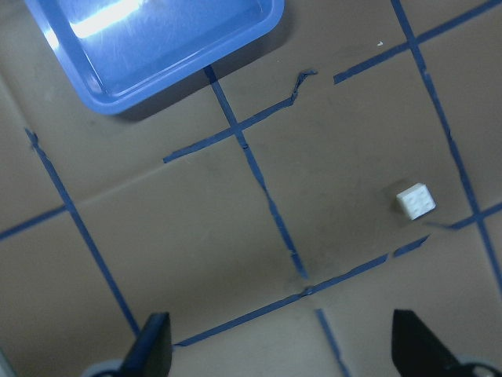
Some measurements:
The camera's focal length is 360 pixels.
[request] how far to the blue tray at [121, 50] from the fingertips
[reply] 40.2 centimetres
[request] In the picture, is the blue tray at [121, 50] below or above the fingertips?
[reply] above
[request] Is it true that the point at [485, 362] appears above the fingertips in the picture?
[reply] no
